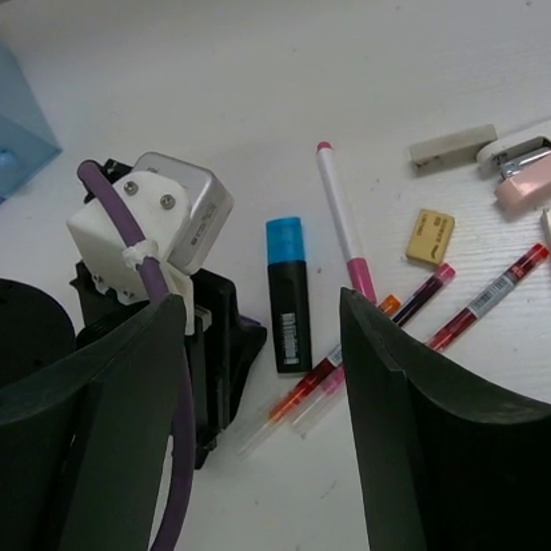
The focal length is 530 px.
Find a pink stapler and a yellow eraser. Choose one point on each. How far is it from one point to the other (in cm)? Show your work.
Pink stapler: pixel (546, 156), depth: about 31.0 cm
Yellow eraser: pixel (432, 230), depth: about 33.2 cm
Difference in the image plane: about 7.5 cm
Depth difference = 33.2 - 31.0 = 2.2 cm
Distance = sqrt(difference in the image plane^2 + depth difference^2) = sqrt(7.5^2 + 2.2^2) = 7.8 cm
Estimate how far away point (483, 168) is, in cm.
33.5
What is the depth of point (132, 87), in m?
0.480
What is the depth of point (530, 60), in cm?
35.6
